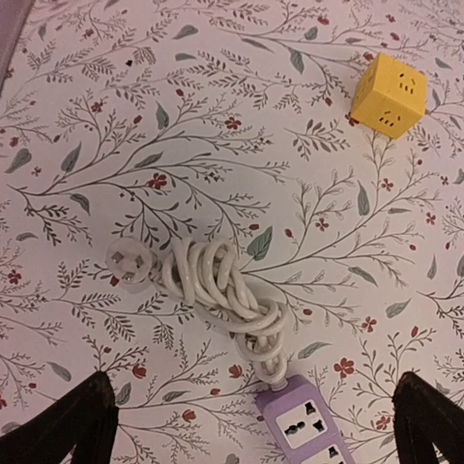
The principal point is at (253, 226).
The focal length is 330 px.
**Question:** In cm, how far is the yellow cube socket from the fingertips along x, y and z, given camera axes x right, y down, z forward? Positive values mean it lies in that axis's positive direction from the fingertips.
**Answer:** (13.2, -18.1, 18.2)

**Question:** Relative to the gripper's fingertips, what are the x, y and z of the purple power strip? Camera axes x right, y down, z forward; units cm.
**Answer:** (3.4, 9.2, 13.8)

